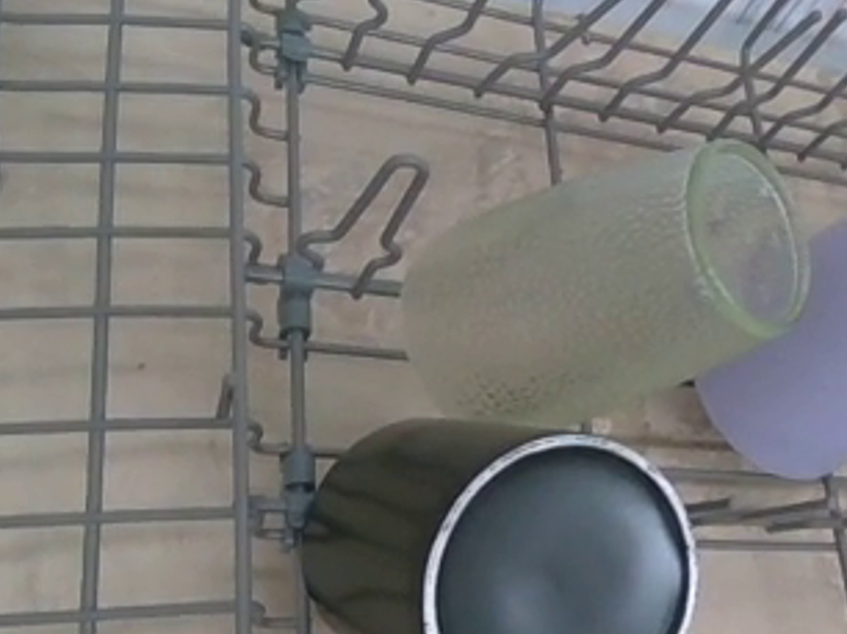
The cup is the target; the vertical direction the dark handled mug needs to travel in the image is up.
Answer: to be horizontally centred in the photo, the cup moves left.
